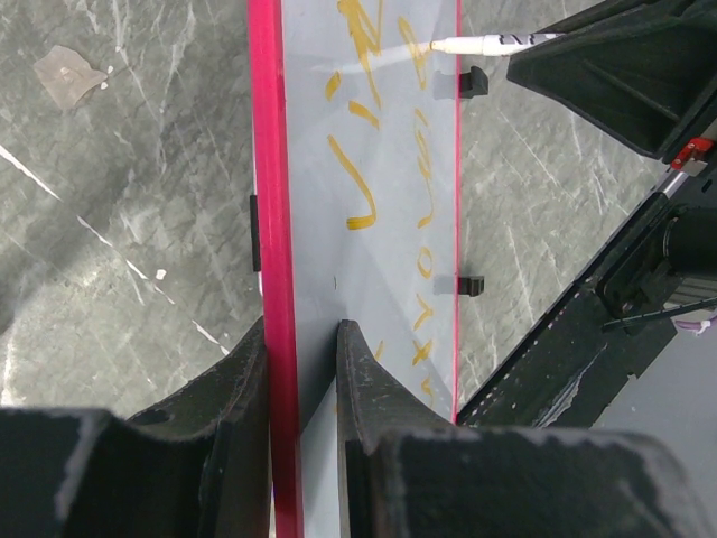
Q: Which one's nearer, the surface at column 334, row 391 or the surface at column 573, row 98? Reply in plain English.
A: Of the surface at column 334, row 391 and the surface at column 573, row 98, nearest the camera position is the surface at column 334, row 391.
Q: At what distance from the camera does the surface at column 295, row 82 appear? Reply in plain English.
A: From the viewpoint of this photo, the surface at column 295, row 82 is 116 mm away.
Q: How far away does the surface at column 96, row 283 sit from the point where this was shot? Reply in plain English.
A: The camera's distance to the surface at column 96, row 283 comes out to 298 mm.
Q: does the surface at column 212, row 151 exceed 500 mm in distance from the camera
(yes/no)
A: No
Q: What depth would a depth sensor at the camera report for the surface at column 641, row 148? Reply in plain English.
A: The distance from the camera to the surface at column 641, row 148 is 224 mm.
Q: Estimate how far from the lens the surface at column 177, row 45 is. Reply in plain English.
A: The surface at column 177, row 45 lies at roughly 299 mm from the camera.
